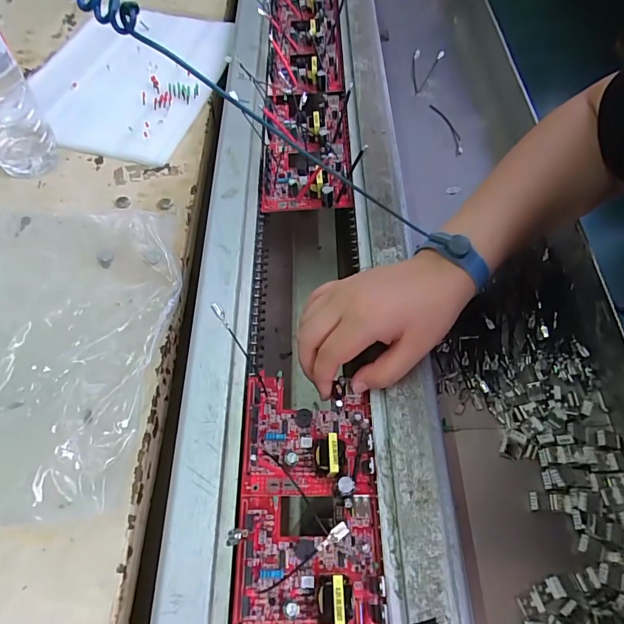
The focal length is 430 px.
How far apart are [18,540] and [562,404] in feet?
1.398

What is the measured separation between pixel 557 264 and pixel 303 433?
312 millimetres

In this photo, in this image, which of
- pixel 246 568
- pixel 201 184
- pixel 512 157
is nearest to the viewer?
pixel 246 568

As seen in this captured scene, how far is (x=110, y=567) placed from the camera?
0.293 meters

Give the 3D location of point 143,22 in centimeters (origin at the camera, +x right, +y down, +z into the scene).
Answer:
(-23.6, -40.6, 60.2)

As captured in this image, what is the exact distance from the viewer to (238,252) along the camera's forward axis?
0.405 m

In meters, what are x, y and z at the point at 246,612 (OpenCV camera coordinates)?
(-0.039, 0.182, 0.260)

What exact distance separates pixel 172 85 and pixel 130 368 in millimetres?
374

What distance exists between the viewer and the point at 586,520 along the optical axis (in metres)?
0.315

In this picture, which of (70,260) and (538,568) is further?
(538,568)

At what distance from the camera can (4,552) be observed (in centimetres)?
29.3

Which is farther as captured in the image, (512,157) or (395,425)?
(512,157)

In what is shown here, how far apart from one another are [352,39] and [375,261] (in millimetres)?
350

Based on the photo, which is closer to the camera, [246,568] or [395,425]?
[246,568]

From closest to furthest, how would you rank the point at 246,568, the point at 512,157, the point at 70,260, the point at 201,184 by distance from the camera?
the point at 246,568 < the point at 512,157 < the point at 70,260 < the point at 201,184

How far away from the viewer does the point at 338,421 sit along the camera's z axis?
326 mm

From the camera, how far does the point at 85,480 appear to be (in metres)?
0.307

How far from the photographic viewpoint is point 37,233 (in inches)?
17.03

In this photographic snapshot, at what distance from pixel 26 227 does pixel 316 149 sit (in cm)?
31.4

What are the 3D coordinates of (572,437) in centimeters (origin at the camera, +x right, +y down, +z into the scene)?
(20.8, 10.0, 34.3)

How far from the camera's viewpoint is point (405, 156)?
1.709 feet

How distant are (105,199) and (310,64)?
0.308 m

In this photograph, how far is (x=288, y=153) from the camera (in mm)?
477
